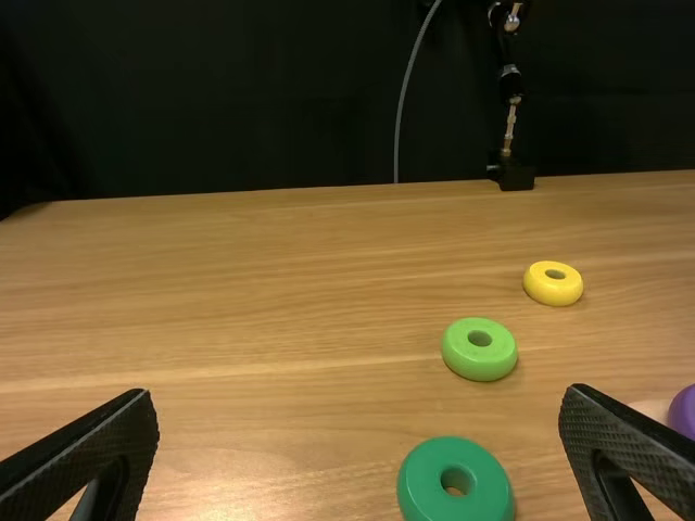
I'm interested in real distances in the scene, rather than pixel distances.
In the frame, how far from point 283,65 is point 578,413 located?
0.628 meters

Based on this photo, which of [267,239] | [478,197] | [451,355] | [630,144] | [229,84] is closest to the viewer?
[451,355]

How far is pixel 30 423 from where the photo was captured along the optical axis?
26.8 centimetres

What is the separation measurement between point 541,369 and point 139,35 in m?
0.633

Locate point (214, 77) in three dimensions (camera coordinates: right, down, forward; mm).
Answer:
(-196, -260, 606)

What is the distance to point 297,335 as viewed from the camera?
0.336 metres

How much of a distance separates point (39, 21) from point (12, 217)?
26.2 cm

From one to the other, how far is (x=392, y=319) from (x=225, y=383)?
13.9cm

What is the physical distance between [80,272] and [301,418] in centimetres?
30.1

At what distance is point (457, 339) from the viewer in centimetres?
30.0

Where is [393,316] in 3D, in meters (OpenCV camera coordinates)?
(0.035, 0.048, 0.355)

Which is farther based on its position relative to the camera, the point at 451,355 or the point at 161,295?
the point at 161,295

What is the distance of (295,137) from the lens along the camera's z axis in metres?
0.657

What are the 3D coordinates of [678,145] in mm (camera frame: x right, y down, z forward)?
(549, -189, 705)

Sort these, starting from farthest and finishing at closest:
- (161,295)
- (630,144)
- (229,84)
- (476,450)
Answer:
1. (630,144)
2. (229,84)
3. (161,295)
4. (476,450)

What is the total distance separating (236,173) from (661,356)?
0.589 m

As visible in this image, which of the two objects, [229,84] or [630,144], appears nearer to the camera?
[229,84]

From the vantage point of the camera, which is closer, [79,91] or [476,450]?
[476,450]

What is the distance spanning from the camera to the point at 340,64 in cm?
61.2

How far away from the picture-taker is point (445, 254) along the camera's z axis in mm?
439

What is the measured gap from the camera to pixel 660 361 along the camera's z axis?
0.302m

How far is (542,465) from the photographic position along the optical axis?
236mm

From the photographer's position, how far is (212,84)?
2.001 ft
